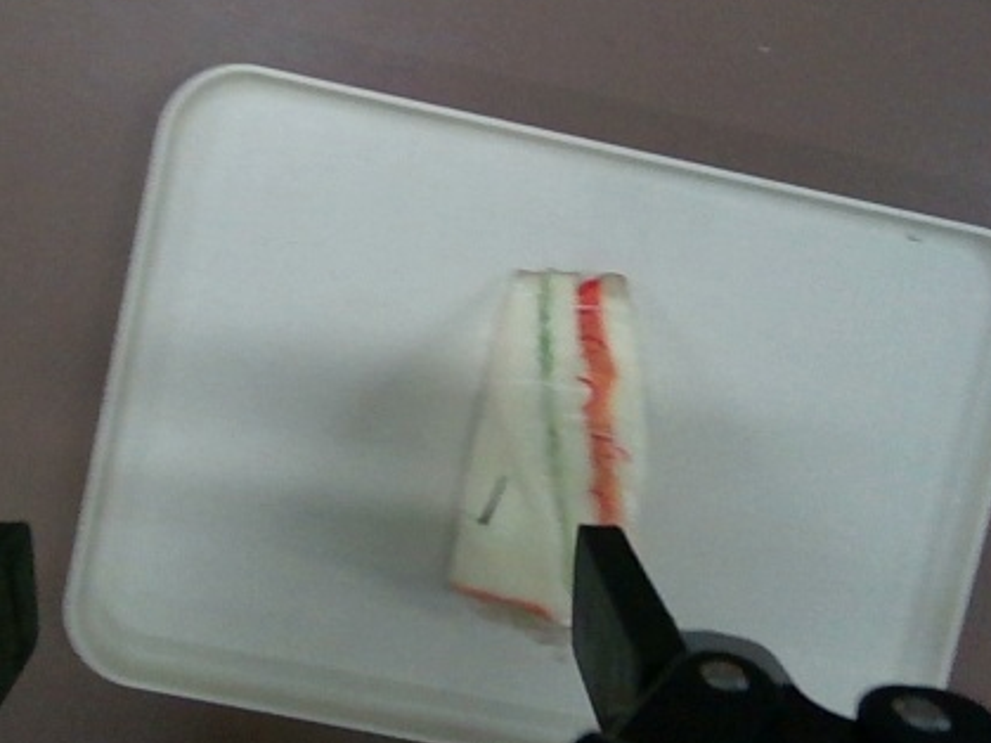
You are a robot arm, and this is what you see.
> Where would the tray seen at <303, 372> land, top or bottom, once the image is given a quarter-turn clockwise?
top
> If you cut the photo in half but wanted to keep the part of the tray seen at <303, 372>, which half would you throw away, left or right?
right
